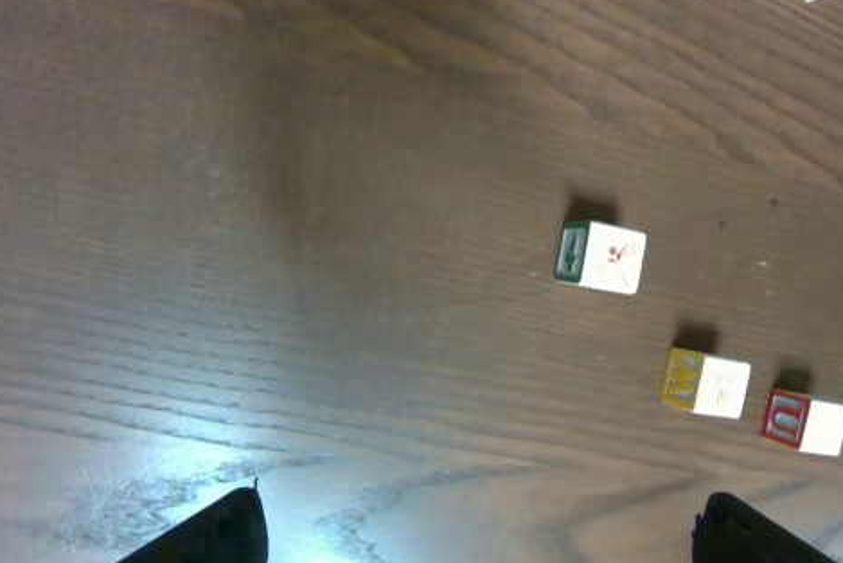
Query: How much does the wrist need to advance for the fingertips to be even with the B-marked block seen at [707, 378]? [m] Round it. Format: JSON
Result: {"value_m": 0.18}
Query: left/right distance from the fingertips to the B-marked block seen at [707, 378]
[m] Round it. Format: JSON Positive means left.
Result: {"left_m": -0.11}
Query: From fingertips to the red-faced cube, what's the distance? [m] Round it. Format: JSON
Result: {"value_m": 0.29}
